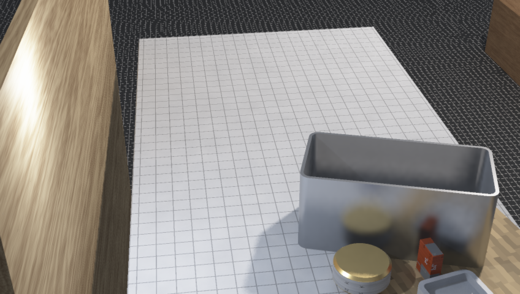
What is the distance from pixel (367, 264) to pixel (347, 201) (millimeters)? 97
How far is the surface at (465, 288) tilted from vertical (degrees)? 90
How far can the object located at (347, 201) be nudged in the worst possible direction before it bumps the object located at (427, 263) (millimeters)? 8
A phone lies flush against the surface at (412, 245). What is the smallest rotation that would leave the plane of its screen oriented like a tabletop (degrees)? 90
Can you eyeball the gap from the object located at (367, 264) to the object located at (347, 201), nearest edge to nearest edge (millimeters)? 11
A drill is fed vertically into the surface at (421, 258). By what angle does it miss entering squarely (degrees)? 90
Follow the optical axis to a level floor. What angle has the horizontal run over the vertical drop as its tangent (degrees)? 59
